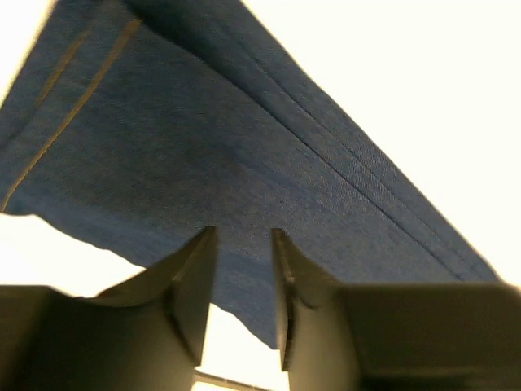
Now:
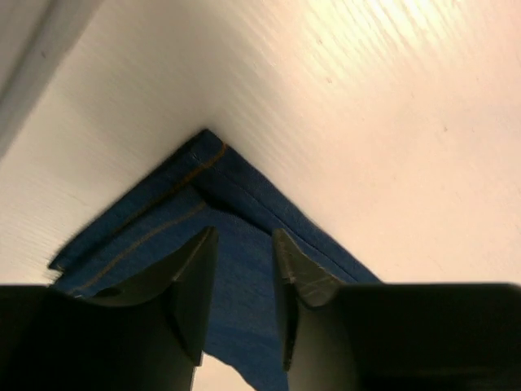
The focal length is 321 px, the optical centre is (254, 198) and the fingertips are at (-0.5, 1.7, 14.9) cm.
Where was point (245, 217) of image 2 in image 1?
[202, 54]
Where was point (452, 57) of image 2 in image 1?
out of view
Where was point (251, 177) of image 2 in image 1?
out of view
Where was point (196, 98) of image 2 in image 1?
out of view
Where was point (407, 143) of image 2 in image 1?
out of view
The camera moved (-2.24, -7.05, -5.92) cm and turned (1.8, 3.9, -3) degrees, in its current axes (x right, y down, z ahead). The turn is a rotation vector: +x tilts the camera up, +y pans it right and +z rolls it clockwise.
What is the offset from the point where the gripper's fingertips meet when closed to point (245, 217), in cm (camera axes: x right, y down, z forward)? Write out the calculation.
In image 1: (202, 54)
Lens distortion: small
Without the rotation = (202, 54) rotated by (-1.8, -3.9, 3) degrees = (188, 61)
Disparity in y = 61 - 217 = -156 px
Pixels from centre = 61 - 198 = -137 px
Depth = (focal length · move down - pixels from centre · move ahead) / disparity = (321 · (-7.05) - (-137) · (-5.92)) / (-156) = (-2263.05 - 811.04) / (-156) = -3074.09 / (-156) = 19.7 cm
Right of the camera = (x - centre x) · depth / focal length = (245 - 254) · 19.7 / 321 = -0.6 cm
Down from the camera = (y - centre y) · depth / focal length = (217 - 198) · 19.7 / 321 = 1.2 cm
From the fingertips = (right, down, depth) - fingertips = (-0.6, 1.2, 19.7) - (-0.5, 1.7, 14.9) = (-0.1, -0.5, 4.8) cm
Is that point where the fingertips would close? no
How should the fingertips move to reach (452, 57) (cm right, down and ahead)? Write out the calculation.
In image 1: out of view, so can't triangulate
Depth by eye ≈ 14.0 cm
Right of the camera ≈ 8.8 cm
Down from the camera ≈ -6.3 cm
From the fingertips = (right, down, depth) - fingertips = (8.8, -6.3, 14.0) - (-0.5, 1.7, 14.9) = (9.3, -8.0, -0.9) cm
Is that point where the fingertips would close? no
